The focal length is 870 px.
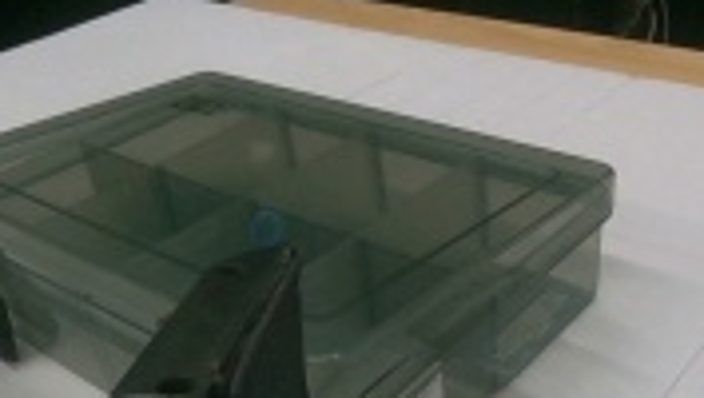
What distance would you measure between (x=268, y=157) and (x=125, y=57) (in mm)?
245

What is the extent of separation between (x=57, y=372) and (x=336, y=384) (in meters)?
0.134

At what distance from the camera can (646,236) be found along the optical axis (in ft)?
1.022

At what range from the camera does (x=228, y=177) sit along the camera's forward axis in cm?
33.6

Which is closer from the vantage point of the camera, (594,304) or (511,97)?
(594,304)

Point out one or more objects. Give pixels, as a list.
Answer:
- box (375, 224)

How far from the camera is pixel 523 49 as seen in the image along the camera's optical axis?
54.4 centimetres

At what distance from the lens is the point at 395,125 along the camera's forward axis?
31.8 centimetres

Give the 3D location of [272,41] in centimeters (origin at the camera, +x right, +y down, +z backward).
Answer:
(-4.7, -9.6, -55.9)

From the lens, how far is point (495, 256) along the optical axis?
22.4 cm

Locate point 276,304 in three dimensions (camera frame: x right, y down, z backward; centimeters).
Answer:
(-0.8, 1.1, -9.3)

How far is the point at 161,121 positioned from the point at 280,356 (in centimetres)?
27.1

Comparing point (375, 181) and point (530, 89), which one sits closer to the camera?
point (375, 181)

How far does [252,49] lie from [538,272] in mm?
350

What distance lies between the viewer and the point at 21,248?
0.261m

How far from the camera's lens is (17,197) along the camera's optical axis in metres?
0.274

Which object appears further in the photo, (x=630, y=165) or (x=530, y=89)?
(x=530, y=89)

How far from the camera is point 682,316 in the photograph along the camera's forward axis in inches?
10.55
